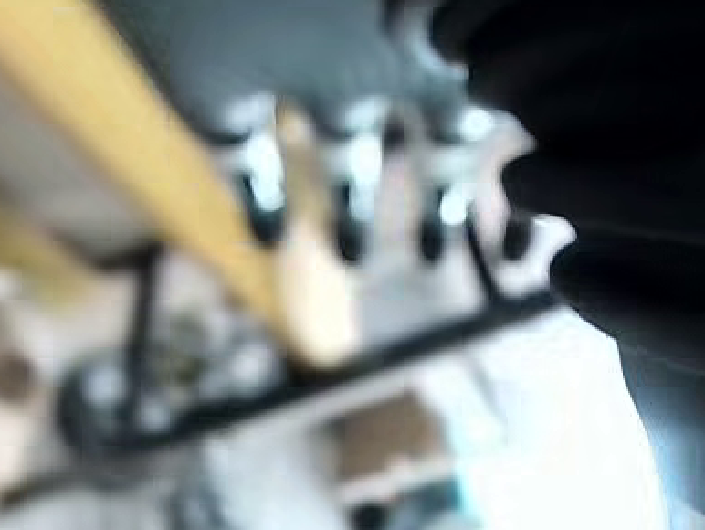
Query: Which has more distance from the camera: the surface at <128, 0> or the surface at <550, 90>?
Options: the surface at <550, 90> | the surface at <128, 0>
Result: the surface at <128, 0>
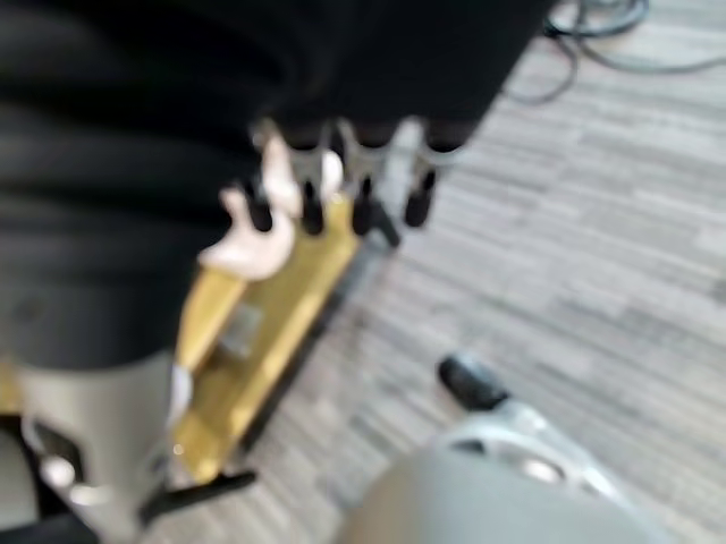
Query: Which has more distance from the camera: the surface at <423, 132> or the surface at <619, 52>?
Options: the surface at <619, 52> | the surface at <423, 132>
Result: the surface at <619, 52>
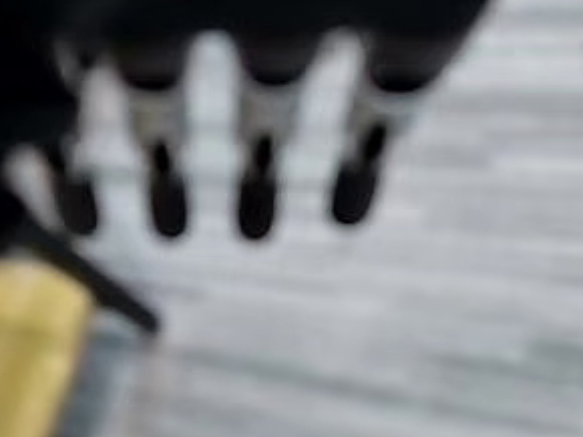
Query: Which has more distance from the camera: the surface at <141, 371> or the surface at <43, 141>?
Options: the surface at <43, 141> | the surface at <141, 371>
Result: the surface at <141, 371>
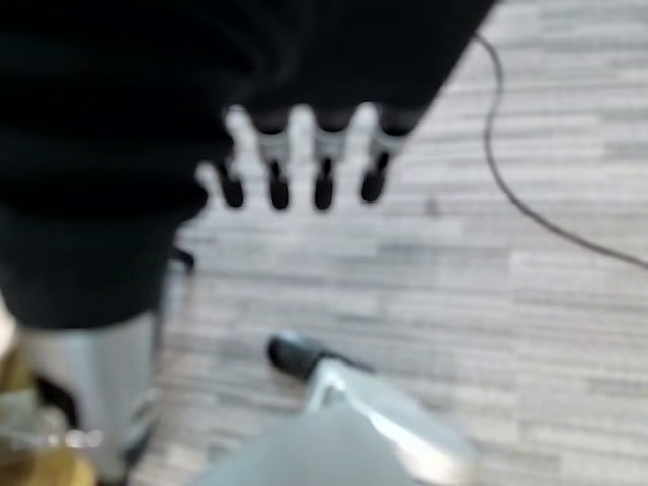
Query: Which has more distance from the camera: the surface at <387, 212> or the surface at <101, 260>?
Options: the surface at <387, 212> | the surface at <101, 260>
Result: the surface at <387, 212>
